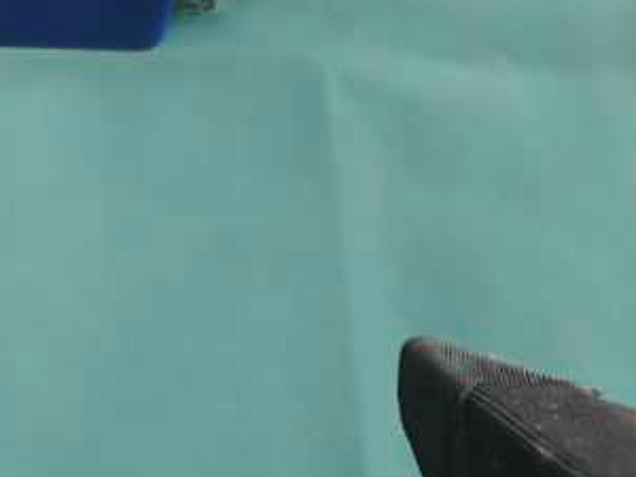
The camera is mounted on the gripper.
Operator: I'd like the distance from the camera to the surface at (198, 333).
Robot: ~20.1 inches
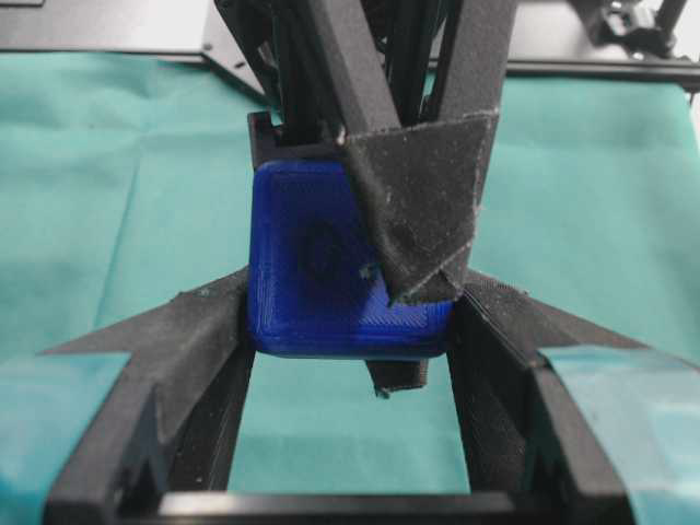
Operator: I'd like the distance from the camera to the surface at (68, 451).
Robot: ~3.4 inches
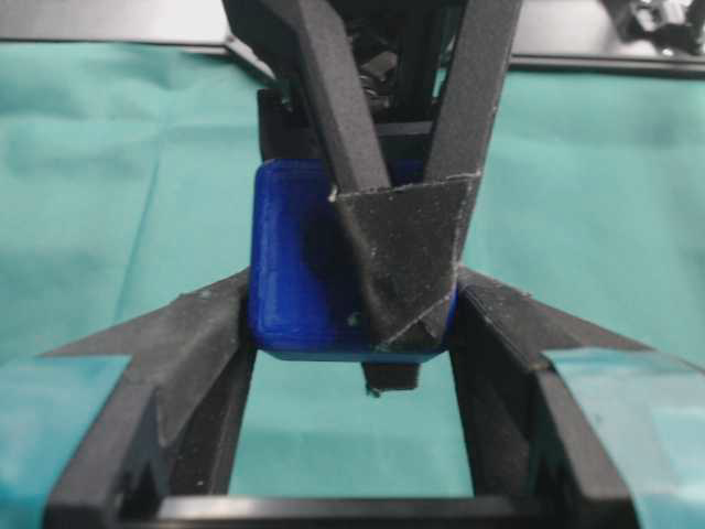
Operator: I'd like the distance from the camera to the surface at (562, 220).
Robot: ~20.4 inches
